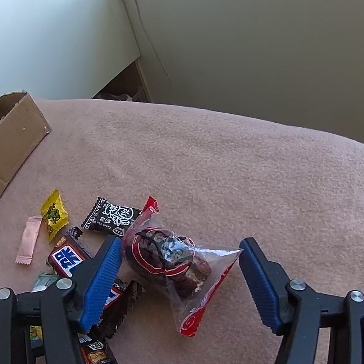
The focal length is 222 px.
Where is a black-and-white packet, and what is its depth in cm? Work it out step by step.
Pixel: (112, 217)
Edge pixels: (105, 233), (115, 204)
Span in the image = sqrt((115 - 105)^2 + (233 - 204)^2) = 31 px
Actual span ≈ 2.2 cm
Depth = focal length * actual span / span in the image = 222 * 2.2 / 31 = 15.8 cm
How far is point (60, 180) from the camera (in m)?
0.194
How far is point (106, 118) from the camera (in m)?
0.234
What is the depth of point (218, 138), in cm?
18.3
